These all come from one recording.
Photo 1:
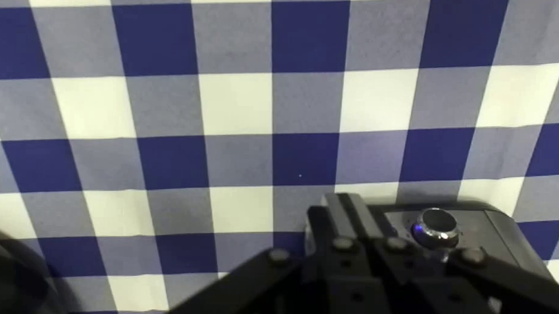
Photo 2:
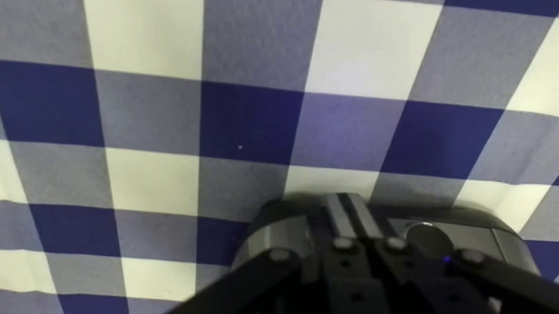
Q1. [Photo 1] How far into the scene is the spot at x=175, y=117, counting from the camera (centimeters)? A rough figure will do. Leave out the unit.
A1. 28

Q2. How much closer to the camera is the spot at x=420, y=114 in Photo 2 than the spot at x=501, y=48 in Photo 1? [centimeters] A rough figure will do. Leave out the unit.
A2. 7

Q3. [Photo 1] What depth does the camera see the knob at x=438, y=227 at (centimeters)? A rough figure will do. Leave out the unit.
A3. 26

